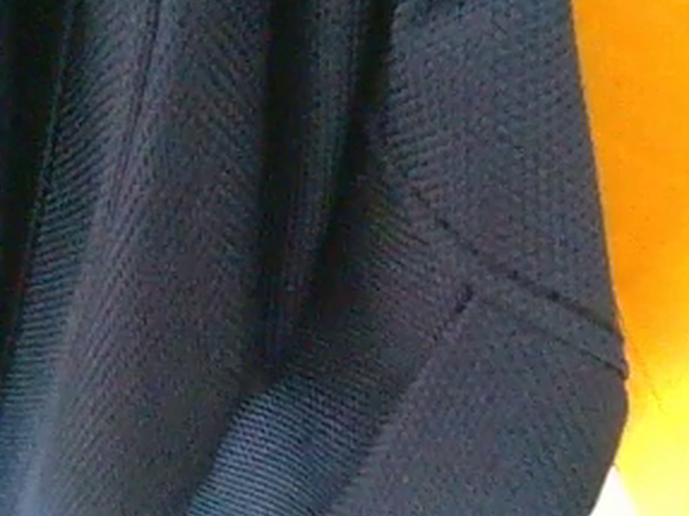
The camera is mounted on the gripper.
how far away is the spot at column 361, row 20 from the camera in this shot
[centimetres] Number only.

9.0

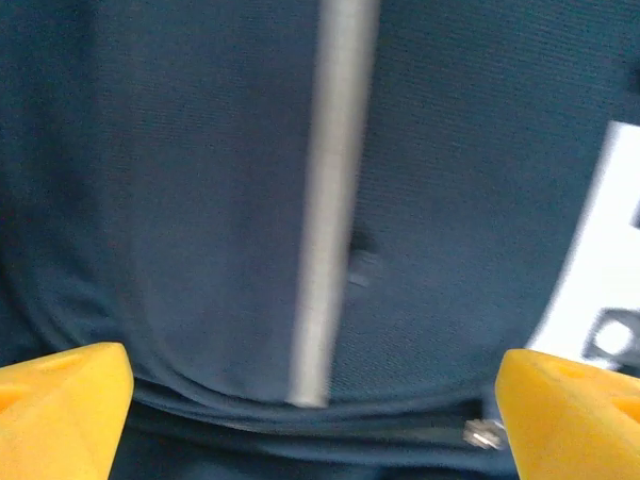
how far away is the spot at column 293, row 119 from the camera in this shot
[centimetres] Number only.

12.1

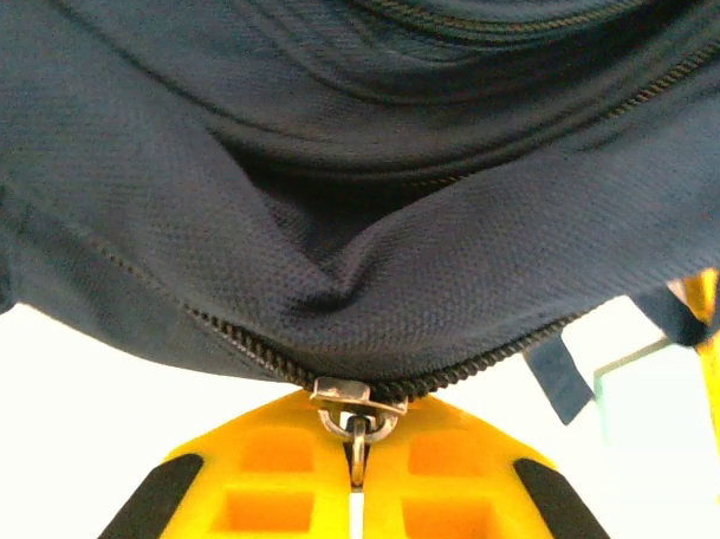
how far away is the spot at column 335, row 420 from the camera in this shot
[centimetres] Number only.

6.9

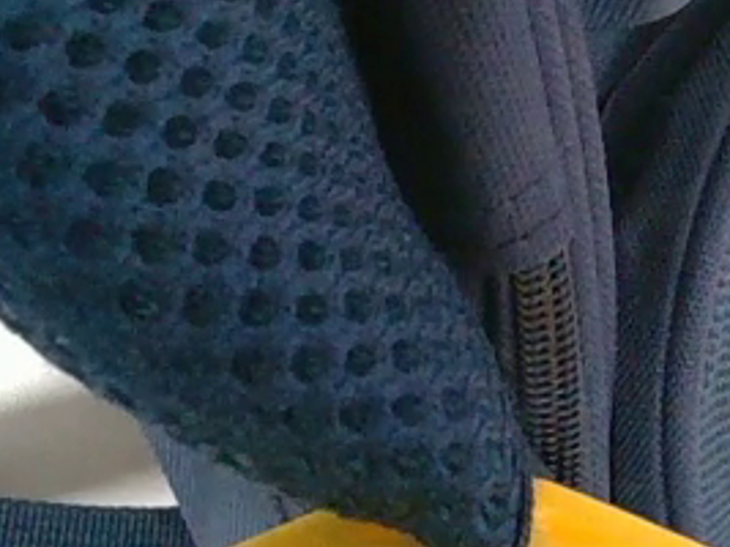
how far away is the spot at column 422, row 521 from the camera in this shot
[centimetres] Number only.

7.3

